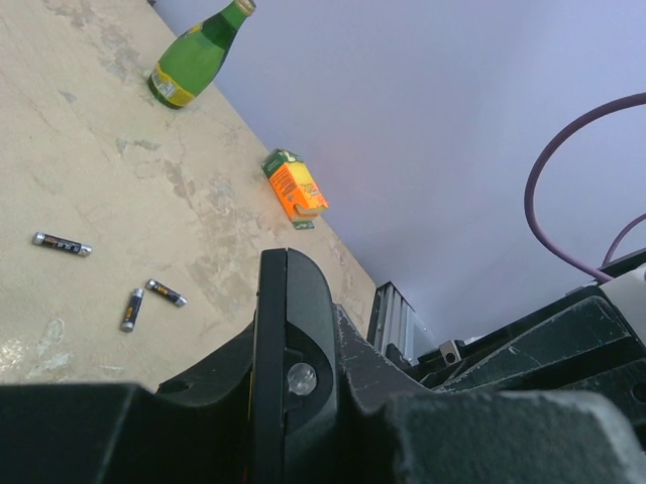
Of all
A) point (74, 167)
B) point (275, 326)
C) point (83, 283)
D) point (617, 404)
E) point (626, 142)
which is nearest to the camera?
point (275, 326)

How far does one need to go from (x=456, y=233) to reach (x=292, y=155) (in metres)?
0.365

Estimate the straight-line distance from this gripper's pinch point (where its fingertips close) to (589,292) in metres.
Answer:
0.139

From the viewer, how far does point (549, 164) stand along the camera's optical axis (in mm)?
707

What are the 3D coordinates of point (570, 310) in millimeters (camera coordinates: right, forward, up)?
(113, 183, -30)

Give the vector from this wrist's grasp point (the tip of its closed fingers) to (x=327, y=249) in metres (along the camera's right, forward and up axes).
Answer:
(0.005, 0.599, 0.016)

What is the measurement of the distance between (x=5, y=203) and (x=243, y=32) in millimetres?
554

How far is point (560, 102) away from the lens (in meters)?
0.661

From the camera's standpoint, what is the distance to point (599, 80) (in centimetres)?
63.6

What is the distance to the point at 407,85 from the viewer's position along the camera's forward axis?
70.3cm

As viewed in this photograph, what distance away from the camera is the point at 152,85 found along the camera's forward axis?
21.72 inches

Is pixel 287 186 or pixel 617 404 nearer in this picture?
pixel 617 404

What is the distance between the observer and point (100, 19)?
552 mm

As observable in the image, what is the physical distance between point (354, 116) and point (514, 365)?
2.105 ft

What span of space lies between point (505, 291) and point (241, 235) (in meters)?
0.577

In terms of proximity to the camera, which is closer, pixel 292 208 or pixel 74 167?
pixel 74 167

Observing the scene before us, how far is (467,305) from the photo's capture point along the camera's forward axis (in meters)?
0.864

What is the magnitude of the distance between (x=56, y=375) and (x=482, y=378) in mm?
290

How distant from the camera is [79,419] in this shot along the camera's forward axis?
0.031 meters

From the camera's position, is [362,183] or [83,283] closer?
[83,283]

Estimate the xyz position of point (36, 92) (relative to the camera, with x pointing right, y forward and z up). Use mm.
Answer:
(-301, 400, 157)

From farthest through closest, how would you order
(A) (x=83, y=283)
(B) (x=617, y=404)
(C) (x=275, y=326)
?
(A) (x=83, y=283) → (B) (x=617, y=404) → (C) (x=275, y=326)

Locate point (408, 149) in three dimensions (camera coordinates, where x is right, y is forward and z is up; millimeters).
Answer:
(150, 749, 182)

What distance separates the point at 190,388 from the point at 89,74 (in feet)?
1.768

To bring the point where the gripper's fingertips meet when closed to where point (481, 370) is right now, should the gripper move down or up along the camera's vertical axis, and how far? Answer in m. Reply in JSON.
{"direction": "down", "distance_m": 0.033}

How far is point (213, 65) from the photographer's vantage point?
546 millimetres

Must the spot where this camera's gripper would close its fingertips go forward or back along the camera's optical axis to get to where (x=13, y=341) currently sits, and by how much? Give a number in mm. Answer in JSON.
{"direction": "forward", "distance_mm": 125}
